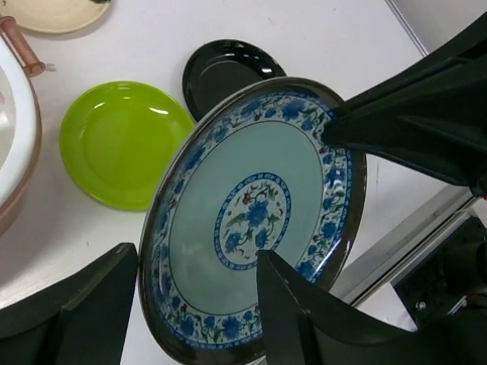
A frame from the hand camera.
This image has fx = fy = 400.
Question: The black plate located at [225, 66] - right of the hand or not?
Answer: yes

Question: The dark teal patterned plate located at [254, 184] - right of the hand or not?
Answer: yes

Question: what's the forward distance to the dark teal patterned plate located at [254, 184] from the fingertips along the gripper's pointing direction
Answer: about 5.3 cm

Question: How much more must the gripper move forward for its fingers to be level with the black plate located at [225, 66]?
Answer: about 38.3 cm

